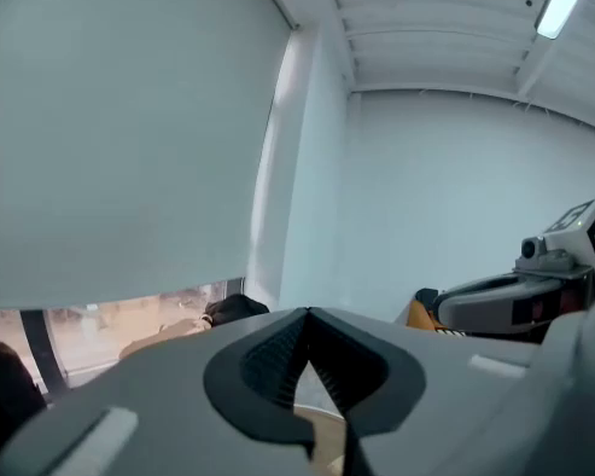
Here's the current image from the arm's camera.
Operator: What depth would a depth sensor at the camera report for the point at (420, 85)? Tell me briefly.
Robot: I'd say 103.0 centimeters.
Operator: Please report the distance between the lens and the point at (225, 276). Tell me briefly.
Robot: The camera is 86.3 centimeters from the point at (225, 276).
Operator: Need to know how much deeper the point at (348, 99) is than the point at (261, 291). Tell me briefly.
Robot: I'd say 42.0 centimeters.
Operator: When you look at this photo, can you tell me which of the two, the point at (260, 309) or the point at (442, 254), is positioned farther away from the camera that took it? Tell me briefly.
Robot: That would be the point at (442, 254).
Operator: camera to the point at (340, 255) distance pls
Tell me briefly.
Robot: Somewhere near 169.3 centimeters.
